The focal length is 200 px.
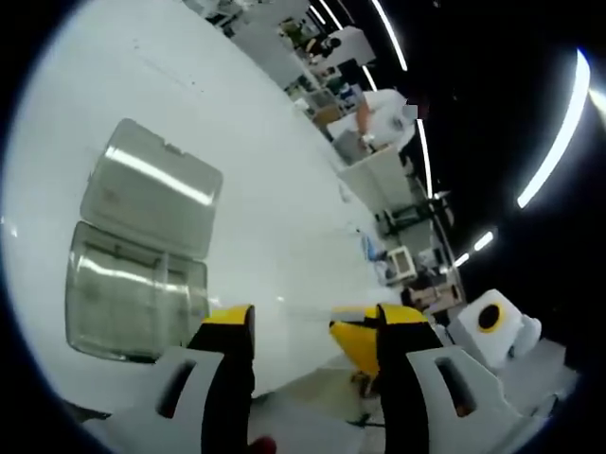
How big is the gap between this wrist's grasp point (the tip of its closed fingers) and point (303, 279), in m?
0.335

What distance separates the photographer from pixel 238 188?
0.377m

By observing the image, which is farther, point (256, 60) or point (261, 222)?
point (256, 60)

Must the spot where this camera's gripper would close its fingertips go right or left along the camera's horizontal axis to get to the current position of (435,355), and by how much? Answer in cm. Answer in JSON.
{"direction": "right", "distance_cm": 4.6}

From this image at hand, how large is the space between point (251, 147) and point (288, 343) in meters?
0.455

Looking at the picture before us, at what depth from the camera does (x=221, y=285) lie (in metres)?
0.263

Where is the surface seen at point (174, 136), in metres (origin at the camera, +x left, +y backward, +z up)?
(0.238, -0.269, 0.145)

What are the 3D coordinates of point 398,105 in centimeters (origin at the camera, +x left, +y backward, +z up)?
(-66.5, -125.9, 87.7)

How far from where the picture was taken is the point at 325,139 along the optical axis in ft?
4.239

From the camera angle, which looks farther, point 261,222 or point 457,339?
point 261,222

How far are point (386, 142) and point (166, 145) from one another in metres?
1.595

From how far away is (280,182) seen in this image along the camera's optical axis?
0.537m

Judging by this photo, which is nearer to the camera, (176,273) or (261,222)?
(176,273)

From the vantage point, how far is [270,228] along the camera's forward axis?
0.421 meters

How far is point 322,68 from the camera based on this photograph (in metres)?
3.007

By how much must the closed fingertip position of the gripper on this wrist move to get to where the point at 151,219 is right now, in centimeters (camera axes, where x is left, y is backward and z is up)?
(17.0, -4.2, 5.0)

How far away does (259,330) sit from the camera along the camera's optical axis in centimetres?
28.3

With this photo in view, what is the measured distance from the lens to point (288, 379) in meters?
0.270

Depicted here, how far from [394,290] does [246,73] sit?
1.571 meters

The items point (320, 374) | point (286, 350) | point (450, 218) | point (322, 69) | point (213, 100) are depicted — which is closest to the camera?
point (286, 350)

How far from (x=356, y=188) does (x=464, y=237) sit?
4.806 m

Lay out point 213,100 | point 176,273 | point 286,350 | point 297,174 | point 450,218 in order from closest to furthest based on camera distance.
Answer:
1. point 176,273
2. point 286,350
3. point 213,100
4. point 297,174
5. point 450,218

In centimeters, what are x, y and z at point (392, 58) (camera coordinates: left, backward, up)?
(-190.1, -328.4, 379.3)

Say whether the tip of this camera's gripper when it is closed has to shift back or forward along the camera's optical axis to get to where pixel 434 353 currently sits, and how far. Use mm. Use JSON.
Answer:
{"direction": "back", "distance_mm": 75}

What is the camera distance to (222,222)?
31.2 centimetres

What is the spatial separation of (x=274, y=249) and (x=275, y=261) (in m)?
0.027

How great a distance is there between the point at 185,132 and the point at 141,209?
20.9cm
